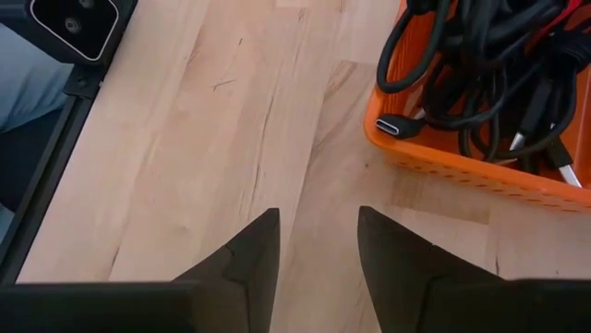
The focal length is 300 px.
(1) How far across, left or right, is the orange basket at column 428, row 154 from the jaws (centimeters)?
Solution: 3.5 cm to the right
